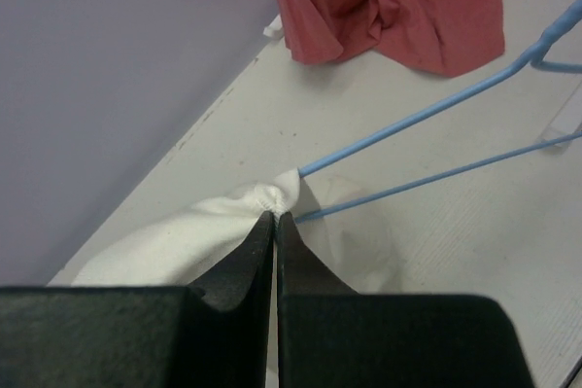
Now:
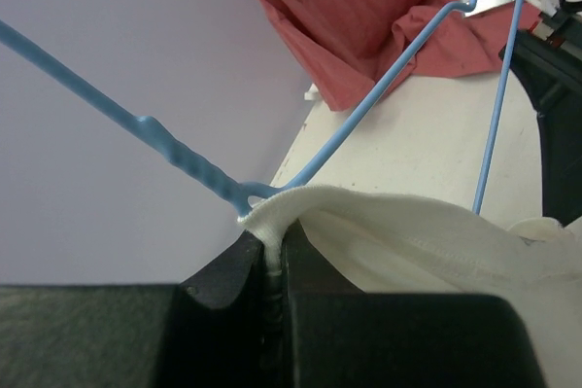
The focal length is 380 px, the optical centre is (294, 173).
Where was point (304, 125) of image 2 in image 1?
[255, 60]
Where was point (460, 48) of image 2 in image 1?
[422, 43]
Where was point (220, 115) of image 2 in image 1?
[175, 24]
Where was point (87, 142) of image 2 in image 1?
[19, 12]
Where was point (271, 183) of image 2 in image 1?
[208, 107]
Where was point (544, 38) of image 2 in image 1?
moved
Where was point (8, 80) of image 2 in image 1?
out of view
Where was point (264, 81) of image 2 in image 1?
[229, 2]
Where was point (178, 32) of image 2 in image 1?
out of view
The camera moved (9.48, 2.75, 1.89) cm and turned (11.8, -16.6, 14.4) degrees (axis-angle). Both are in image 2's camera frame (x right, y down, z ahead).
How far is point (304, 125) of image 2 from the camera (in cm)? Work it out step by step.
Same point in image 1: (255, 60)
Lens distortion: small
With the camera's turn undone = (255, 60) rotated by (-11.8, 16.6, -14.4) degrees = (348, 140)
Parallax in x = 348 - 304 = 44 px
Pixels from centre = 348 - 294 = 54 px
Depth = (focal length · move right - pixels from centre · move ahead) / parallax = (380 · 9.48 - 54 · 1.89) / 44 = (3602.4 - 102.06) / 44 = 3500.34 / 44 = 79.6 cm
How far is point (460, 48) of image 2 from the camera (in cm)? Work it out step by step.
Same point in image 1: (422, 43)
Lens distortion: small
With the camera's turn undone = (422, 43) rotated by (-11.8, 16.6, -14.4) degrees = (516, 70)
Parallax in x = 516 - 460 = 56 px
Pixels from centre = 516 - 294 = 222 px
Depth = (focal length · move right - pixels from centre · move ahead) / parallax = (380 · 9.48 - 222 · 1.89) / 56 = (3602.4 - 419.58) / 56 = 3182.82 / 56 = 56.8 cm
